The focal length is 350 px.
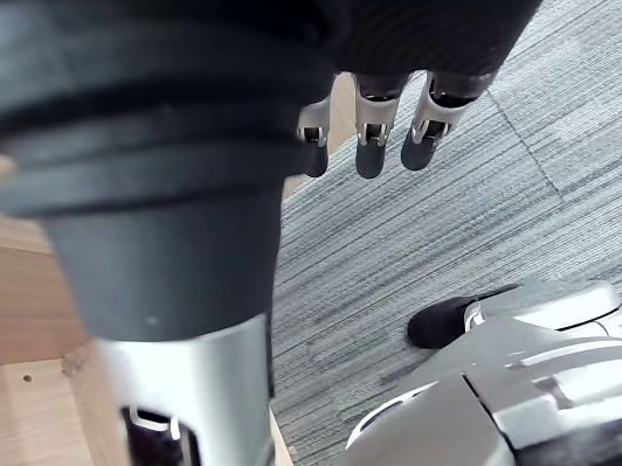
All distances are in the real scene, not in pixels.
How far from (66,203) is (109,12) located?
23 mm

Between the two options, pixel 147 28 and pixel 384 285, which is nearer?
pixel 147 28

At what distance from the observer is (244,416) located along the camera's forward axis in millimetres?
61

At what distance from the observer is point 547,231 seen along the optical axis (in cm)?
53.5

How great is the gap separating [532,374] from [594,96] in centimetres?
63.8

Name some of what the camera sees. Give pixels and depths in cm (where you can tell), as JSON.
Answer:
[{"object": "wooden panel", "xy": [0, 312]}, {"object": "carpet", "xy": [608, 136], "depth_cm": 53.0}]

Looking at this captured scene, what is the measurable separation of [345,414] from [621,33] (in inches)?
29.79

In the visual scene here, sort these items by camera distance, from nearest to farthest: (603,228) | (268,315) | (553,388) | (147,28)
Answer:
(147,28) → (268,315) → (553,388) → (603,228)

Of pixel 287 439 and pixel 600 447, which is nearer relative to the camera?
pixel 600 447

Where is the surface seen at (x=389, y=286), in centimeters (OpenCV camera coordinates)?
(13.6, 9.3, 60.2)

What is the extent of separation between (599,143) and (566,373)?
603mm

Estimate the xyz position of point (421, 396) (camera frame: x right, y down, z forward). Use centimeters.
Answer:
(3.8, 5.7, 11.8)

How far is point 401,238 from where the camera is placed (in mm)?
609

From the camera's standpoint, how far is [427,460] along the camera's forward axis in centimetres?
8.5

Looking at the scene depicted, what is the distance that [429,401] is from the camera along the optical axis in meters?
0.111

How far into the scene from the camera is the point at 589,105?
0.546 meters

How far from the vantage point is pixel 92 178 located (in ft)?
0.142

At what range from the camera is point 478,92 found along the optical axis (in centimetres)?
12.6
